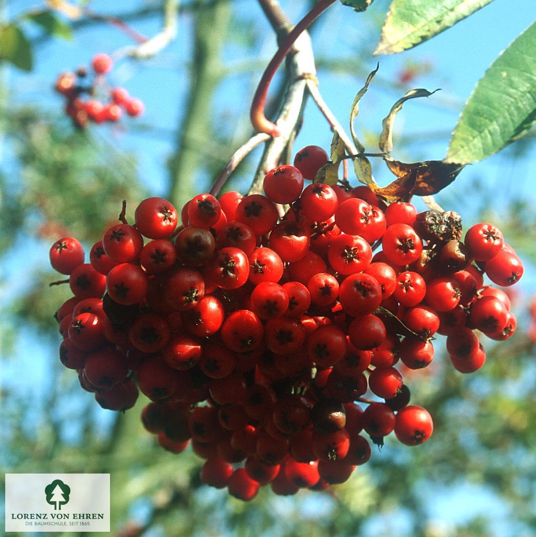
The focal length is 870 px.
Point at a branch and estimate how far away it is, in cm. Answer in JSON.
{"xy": [289, 106], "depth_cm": 22.3}
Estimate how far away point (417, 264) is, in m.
0.214
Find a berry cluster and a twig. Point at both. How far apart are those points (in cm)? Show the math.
Berry cluster: at (278, 323), depth ≈ 19.8 cm
Twig: at (330, 117), depth ≈ 22.3 cm
Difference across the image ≈ 5.3 cm
Depth difference = 22.3 - 19.8 = 2.5 cm
Total distance = sqrt(difference across the image^2 + depth difference^2) = sqrt(5.3^2 + 2.5^2) = 5.9 cm
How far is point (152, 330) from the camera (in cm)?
19.7
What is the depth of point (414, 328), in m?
0.207
